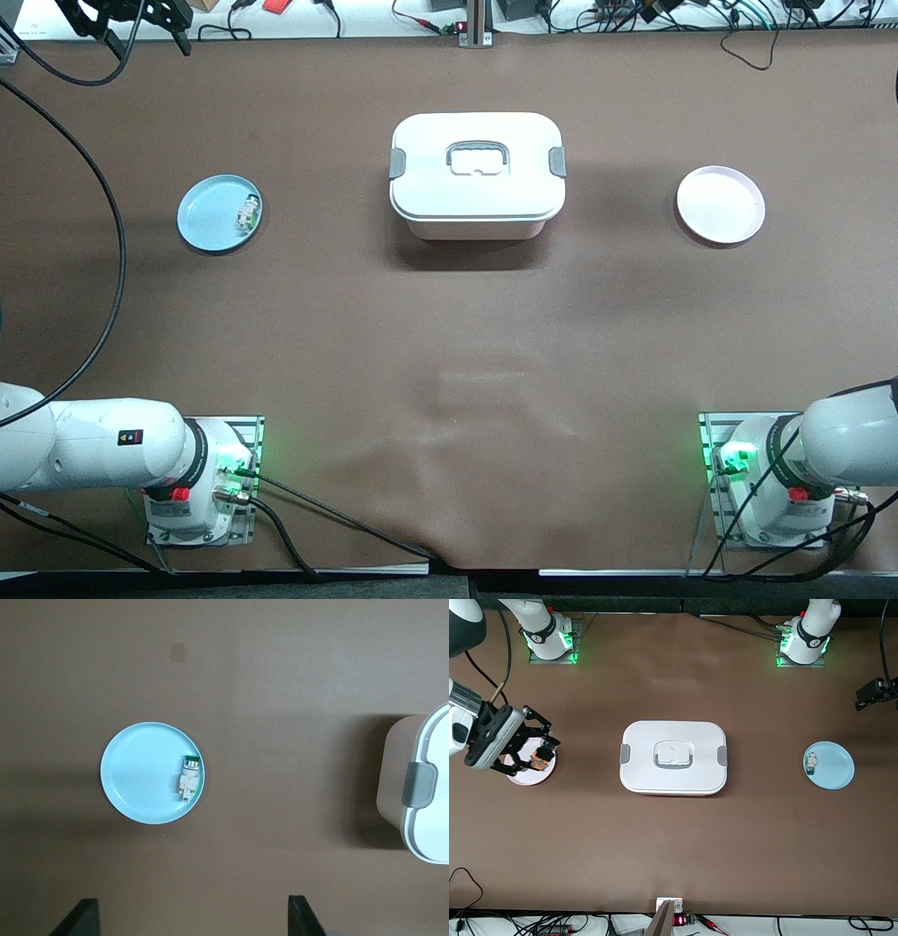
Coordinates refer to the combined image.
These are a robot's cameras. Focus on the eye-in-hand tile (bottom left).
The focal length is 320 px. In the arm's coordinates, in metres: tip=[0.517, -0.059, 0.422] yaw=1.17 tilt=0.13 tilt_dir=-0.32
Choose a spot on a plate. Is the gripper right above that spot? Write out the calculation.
Plate: pixel (143, 775)
Spot straight below the gripper: (207, 767)
Gap right in the picture ≈ -0.115 m
Gap up in the picture ≈ -0.013 m
Picture right, in the arm's axes = (cos(yaw), sin(yaw)) = (cos(1.17), sin(1.17)) = (0.390, 0.921)
Picture up, in the arm's axes = (-sin(yaw), cos(yaw)) = (-0.921, 0.390)
Move = gap right × picture right + gap up × picture up = -0.115 × (0.390, 0.921) + (-0.013) × (-0.921, 0.390) = (-0.033, -0.111) m
Target = tip + move = (0.517, -0.059) + (-0.033, -0.111) = (0.484, -0.170) m
Length of the move = √((-0.033)² + (-0.111)²) = 0.116 m
Lined up (within 0.02 m)? 0.116 ≥ 0.02, so no
